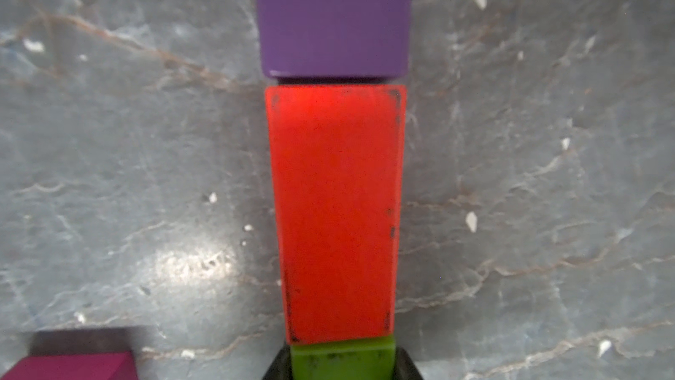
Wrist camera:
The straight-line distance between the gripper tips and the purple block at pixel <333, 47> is 8.8 cm.
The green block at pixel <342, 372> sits 1.7 cm from the gripper's fingertips.
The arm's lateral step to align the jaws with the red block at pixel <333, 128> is 0.3 cm left.
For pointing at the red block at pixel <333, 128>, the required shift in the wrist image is up.
